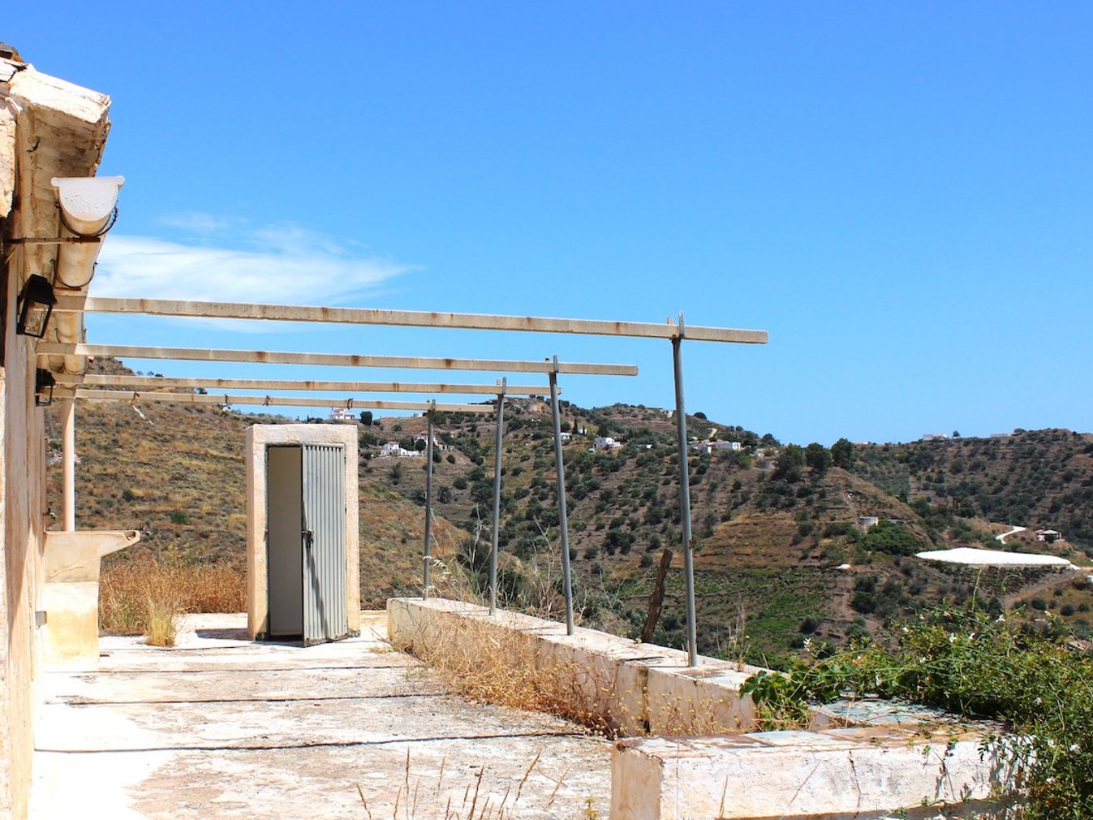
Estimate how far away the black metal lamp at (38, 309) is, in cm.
505.9
